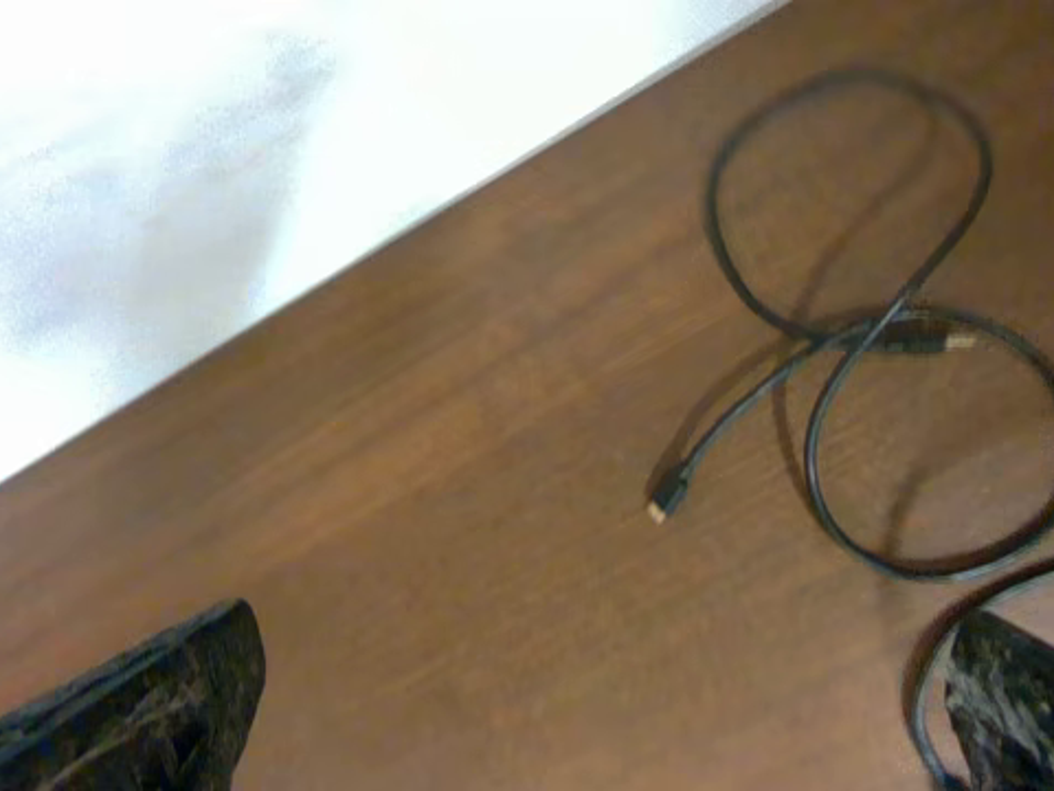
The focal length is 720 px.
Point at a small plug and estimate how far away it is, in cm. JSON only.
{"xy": [668, 493], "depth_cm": 37.0}
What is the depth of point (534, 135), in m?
0.419
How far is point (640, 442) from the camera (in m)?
0.386
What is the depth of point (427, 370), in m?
0.423
